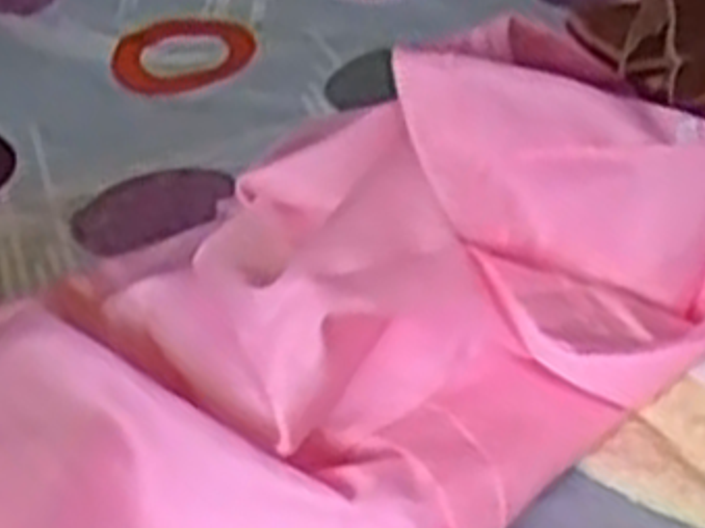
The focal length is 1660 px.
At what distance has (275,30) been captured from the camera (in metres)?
1.070

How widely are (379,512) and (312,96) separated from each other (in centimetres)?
39.6

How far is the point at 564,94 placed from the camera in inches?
26.55

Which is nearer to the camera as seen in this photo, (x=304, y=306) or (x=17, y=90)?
(x=304, y=306)

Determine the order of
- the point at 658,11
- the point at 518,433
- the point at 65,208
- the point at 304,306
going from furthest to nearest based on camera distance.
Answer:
the point at 65,208 > the point at 658,11 > the point at 518,433 > the point at 304,306

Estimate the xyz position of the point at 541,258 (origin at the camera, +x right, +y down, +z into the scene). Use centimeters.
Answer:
(8.3, -0.2, 72.5)

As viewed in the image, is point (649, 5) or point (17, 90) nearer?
point (649, 5)

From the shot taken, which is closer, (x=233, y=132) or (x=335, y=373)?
(x=335, y=373)

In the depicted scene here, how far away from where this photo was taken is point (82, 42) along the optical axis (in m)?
1.059

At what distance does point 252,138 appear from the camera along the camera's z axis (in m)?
0.967

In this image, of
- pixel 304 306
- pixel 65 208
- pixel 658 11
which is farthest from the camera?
pixel 65 208

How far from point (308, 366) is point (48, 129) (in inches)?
14.78

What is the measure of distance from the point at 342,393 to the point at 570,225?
12.1 cm

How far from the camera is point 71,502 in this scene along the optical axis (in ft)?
2.209

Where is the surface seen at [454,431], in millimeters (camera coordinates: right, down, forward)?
(43, 70, 694)

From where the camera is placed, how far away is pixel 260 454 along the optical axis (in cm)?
67.7

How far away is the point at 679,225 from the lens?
0.687 meters

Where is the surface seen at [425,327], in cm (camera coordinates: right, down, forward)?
(3.1, 2.7, 70.1)

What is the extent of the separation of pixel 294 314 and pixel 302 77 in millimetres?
373

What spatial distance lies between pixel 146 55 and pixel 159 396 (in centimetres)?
41.8

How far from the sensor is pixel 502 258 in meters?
0.701

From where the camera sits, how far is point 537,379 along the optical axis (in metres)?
0.719

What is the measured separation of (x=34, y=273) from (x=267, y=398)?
0.244m
